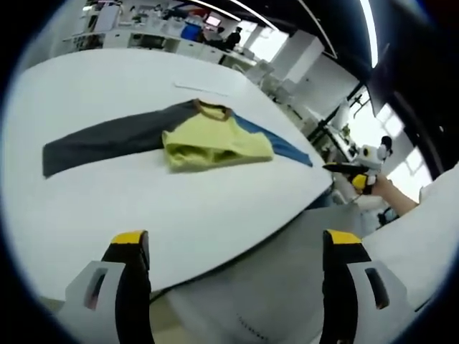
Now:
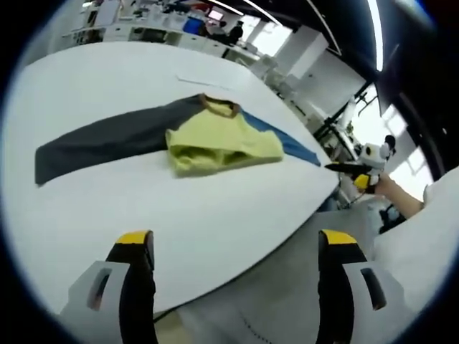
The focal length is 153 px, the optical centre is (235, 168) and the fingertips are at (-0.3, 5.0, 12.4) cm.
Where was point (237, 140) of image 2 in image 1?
[228, 141]
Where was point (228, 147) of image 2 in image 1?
[219, 146]
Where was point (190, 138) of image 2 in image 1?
[184, 138]
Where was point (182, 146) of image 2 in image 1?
[176, 144]
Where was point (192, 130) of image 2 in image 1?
[186, 131]
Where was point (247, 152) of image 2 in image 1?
[237, 151]
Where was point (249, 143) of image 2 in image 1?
[240, 144]
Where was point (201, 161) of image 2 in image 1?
[193, 158]
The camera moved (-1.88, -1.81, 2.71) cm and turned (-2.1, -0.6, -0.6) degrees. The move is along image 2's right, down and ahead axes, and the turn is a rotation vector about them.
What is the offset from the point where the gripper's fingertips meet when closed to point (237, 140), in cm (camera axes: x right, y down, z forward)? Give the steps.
In image 1: (228, 141)
Lens distortion: small
Without the rotation = (228, 141) rotated by (2.1, 0.6, 0.6) degrees = (230, 135)
Disparity in x = 230 - 237 = -7 px, too small to triangulate
Depth by eye ~ 32.9 cm
Right of the camera = (x - centre x) * depth / focal length = (237 - 235) * 32.9 / 153 = 0.4 cm
Down from the camera = (y - centre y) * depth / focal length = (140 - 168) * 32.9 / 153 = -6.0 cm
From the fingertips = (right, down, depth) - fingertips = (0.4, -6.0, 32.9) - (-0.3, 5.0, 12.4) = (0.7, -11.0, 20.5) cm
Would the fingertips close on that exact spot? no
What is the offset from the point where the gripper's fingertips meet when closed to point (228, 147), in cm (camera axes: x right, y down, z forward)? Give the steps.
In image 1: (219, 146)
Lens distortion: small
Without the rotation = (219, 146) rotated by (2.1, 0.6, 0.6) degrees = (221, 140)
Disparity in x = 221 - 228 = -7 px, too small to triangulate
Depth by eye ~ 29.0 cm
Right of the camera = (x - centre x) * depth / focal length = (228 - 235) * 29.0 / 153 = -1.3 cm
Down from the camera = (y - centre y) * depth / focal length = (147 - 168) * 29.0 / 153 = -4.0 cm
From the fingertips = (right, down, depth) - fingertips = (-1.3, -4.0, 29.0) - (-0.3, 5.0, 12.4) = (-1.0, -9.0, 16.6) cm
Would the fingertips close on that exact spot? no
